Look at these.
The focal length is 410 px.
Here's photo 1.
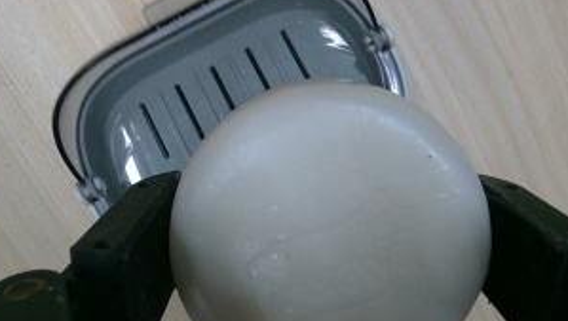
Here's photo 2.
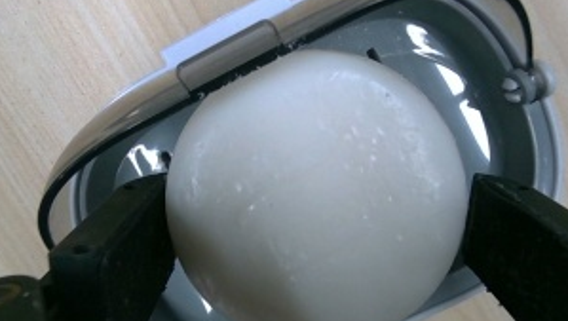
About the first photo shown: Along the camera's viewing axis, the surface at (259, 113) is 3 in out.
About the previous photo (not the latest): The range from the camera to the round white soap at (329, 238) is 3 in.
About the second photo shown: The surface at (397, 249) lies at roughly 3 in from the camera.
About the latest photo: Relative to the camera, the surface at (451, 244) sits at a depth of 3 in.
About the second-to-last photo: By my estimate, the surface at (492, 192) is 3 in from the camera.
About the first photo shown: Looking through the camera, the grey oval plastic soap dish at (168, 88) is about 7 in away.
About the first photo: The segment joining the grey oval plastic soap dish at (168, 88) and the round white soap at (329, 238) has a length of 5 in.
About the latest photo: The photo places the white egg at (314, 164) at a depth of 3 in.
